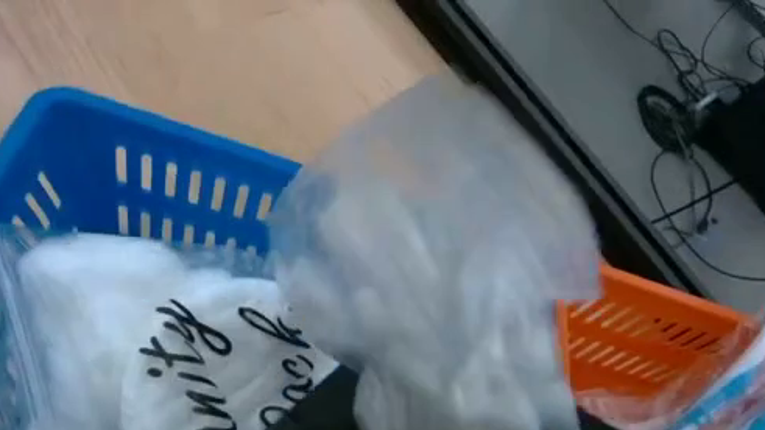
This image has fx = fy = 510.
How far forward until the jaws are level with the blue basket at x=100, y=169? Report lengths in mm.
Around 47 millimeters
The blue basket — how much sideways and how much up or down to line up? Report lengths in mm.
86 millimeters to the left and 36 millimeters up
